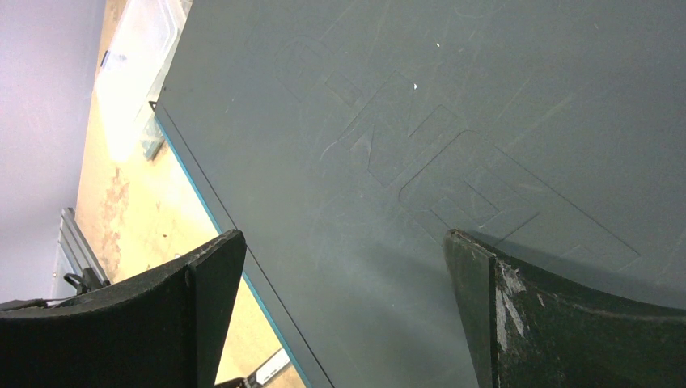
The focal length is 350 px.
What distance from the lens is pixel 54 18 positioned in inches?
22.52

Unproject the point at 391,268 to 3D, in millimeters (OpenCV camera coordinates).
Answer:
(21, 34, 172)

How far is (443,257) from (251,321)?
0.704 ft

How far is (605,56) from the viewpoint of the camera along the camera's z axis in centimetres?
12.3

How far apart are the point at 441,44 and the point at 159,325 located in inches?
6.15

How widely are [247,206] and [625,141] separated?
8.29 inches

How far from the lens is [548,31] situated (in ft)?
0.441

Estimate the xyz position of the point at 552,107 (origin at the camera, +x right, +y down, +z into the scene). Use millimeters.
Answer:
(77, -35, 133)

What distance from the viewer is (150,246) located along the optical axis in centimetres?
45.1

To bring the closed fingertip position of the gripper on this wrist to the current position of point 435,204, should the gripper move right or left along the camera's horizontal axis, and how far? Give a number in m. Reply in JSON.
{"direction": "right", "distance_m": 0.041}

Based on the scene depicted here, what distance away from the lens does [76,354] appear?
0.057m

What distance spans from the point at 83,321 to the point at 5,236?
2.765ft

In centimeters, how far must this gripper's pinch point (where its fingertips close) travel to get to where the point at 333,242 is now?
4.8

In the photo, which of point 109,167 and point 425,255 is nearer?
point 425,255

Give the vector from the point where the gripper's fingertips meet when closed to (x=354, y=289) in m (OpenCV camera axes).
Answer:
(0.005, 0.022, 0.036)

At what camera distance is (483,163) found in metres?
0.149

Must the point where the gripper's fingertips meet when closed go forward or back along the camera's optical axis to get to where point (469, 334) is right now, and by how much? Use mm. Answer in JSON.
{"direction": "back", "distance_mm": 26}

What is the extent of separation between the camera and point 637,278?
115 millimetres

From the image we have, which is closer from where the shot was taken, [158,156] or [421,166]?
[421,166]

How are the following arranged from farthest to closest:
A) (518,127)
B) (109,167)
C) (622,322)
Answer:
(109,167)
(518,127)
(622,322)

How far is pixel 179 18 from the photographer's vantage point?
333 mm

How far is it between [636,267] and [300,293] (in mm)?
159

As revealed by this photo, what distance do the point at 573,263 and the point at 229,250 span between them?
125 mm

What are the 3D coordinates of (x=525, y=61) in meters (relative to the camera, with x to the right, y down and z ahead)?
(0.070, -0.055, 0.139)

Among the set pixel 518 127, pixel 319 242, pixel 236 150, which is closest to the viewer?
pixel 518 127

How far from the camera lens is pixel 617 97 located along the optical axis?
0.120 metres

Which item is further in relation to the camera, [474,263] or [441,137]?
[441,137]
